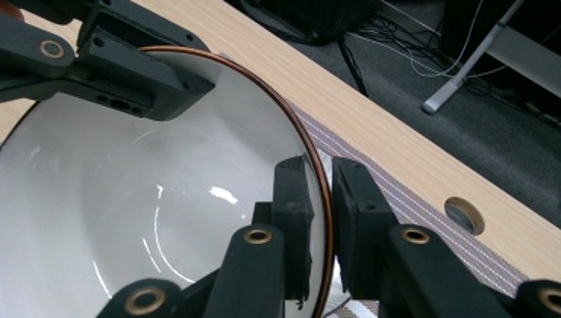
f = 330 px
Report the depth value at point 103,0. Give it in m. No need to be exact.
0.10 m.
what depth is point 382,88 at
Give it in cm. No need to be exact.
165 cm.
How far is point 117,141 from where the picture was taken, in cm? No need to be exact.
13 cm.
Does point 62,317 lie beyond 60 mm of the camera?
Yes.
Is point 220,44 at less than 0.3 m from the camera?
No.
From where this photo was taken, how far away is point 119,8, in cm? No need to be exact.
10 cm.
